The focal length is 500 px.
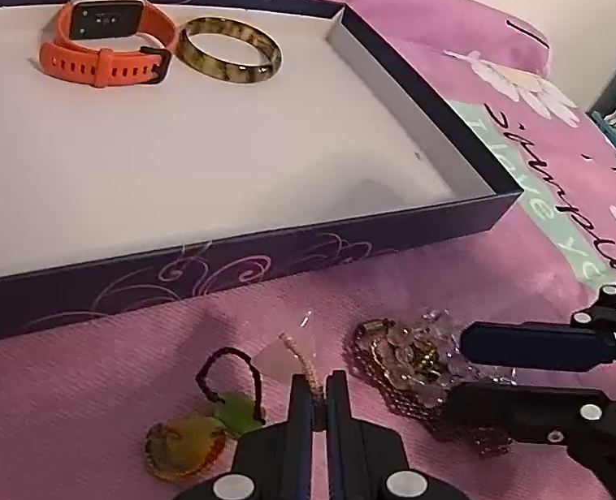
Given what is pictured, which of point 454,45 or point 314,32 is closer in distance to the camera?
point 314,32

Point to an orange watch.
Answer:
(106,49)

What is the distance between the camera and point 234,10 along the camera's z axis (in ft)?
0.93

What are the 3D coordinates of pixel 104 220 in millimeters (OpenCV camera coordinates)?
(-73, -11, 169)

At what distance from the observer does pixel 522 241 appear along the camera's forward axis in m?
0.27

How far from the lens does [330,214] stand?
216mm

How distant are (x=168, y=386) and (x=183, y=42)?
0.19m

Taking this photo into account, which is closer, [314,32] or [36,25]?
[36,25]

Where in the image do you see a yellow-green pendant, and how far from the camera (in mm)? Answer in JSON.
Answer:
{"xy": [183, 445], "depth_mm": 122}

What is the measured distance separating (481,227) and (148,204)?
6.45 inches

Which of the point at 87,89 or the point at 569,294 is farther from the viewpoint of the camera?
the point at 569,294

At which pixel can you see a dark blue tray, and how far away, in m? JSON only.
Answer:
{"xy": [148, 287], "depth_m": 0.145}

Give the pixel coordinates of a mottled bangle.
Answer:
(232, 53)

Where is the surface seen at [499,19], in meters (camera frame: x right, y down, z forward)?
(0.222, -0.271, 0.509)

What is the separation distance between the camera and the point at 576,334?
0.17m

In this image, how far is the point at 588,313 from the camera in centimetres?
17.6

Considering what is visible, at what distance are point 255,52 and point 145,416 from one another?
227 mm

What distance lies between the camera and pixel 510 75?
0.47 meters

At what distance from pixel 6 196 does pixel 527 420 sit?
195 millimetres

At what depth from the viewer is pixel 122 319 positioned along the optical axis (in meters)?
0.15

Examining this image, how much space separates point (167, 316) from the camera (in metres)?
0.16
